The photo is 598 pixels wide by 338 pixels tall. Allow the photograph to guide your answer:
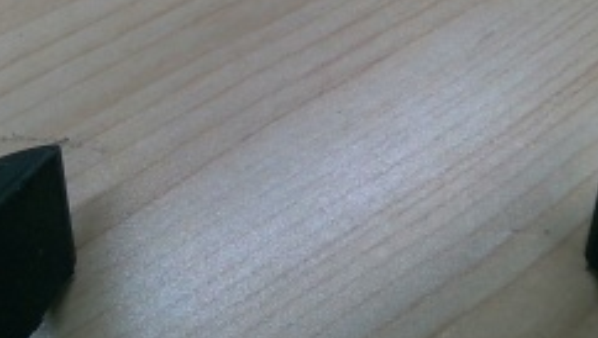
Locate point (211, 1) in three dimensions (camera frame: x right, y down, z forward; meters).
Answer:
(-0.018, -0.035, 0.107)

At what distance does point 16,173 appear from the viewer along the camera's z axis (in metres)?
0.063

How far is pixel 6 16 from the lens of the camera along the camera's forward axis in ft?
0.340

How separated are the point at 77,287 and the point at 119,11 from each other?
0.055m

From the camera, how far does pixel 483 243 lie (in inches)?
3.58

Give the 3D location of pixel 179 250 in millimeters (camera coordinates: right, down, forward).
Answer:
(-20, 13, 88)

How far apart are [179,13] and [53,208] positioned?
52 mm

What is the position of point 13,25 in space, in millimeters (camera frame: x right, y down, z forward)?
(-57, -29, 103)

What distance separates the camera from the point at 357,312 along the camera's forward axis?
0.086 m

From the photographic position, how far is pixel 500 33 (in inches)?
4.21

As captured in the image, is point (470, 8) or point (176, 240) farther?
point (470, 8)

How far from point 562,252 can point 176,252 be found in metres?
0.063

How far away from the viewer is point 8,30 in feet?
0.335

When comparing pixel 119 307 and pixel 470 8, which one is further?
pixel 470 8

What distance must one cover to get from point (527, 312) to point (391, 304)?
0.021 metres

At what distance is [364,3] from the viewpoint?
0.109 metres

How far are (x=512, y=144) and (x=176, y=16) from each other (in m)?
0.069

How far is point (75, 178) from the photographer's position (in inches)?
3.62

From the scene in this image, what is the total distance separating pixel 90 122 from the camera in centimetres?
9.6

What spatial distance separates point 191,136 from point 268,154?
0.047 feet
